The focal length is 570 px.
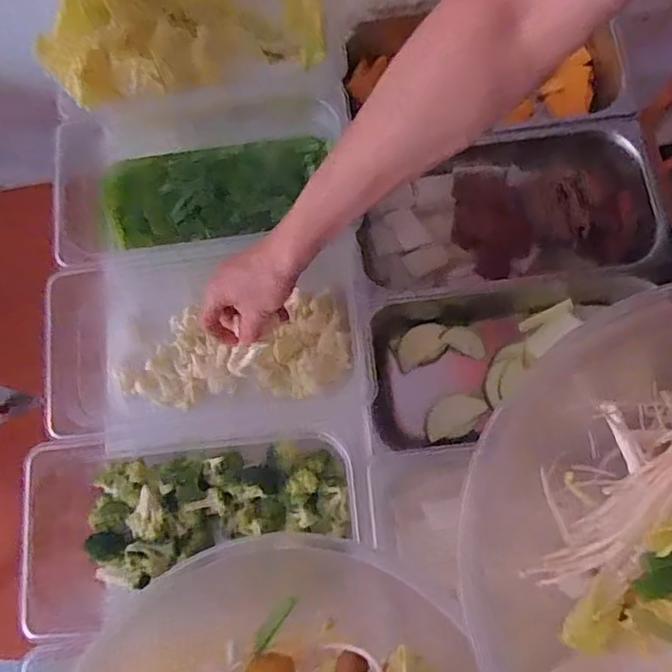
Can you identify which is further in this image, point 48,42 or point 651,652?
point 48,42

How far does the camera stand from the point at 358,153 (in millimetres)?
411

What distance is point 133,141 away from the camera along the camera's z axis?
653mm

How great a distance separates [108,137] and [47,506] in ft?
1.305

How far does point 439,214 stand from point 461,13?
31.9 cm

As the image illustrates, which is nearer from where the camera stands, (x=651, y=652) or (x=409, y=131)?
(x=651, y=652)

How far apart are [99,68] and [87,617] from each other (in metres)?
0.573

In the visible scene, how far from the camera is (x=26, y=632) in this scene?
52.0 centimetres

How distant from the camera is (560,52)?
0.356 metres

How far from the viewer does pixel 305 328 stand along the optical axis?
2.065 ft

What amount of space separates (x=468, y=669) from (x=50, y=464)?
1.359 ft

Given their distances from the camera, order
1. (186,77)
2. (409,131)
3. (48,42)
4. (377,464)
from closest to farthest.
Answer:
(409,131), (377,464), (48,42), (186,77)

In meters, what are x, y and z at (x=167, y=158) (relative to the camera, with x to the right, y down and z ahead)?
(-0.200, -0.211, 0.679)

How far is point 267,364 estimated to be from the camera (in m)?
0.632

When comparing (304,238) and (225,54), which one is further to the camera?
(225,54)

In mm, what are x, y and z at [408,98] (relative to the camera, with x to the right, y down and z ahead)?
(48, -156, 378)

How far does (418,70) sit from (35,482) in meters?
0.496

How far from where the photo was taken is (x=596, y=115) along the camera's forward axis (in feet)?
2.034

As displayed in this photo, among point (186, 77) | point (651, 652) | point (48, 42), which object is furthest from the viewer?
point (186, 77)

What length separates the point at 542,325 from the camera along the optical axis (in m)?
0.615

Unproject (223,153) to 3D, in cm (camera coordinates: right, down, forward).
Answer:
(-13.3, -21.6, 68.0)

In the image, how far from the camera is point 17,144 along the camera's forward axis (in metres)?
1.103

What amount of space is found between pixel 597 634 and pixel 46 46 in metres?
0.704
